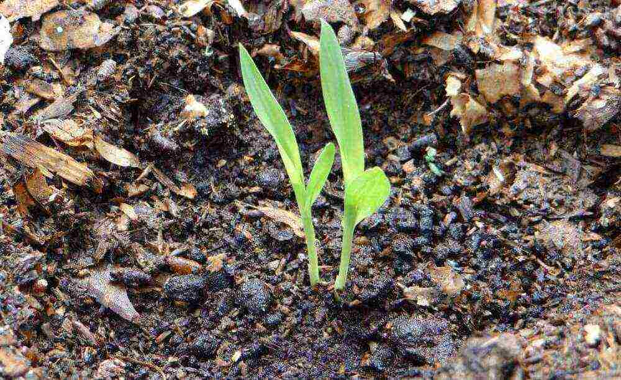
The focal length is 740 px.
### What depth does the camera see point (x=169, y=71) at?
Around 243 mm.

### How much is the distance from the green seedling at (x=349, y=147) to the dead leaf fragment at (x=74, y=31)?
Around 107 mm.

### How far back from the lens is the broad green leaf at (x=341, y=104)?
Around 189 mm.

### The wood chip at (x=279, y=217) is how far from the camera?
Around 230 mm.

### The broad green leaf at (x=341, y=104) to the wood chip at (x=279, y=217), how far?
Around 54 mm.

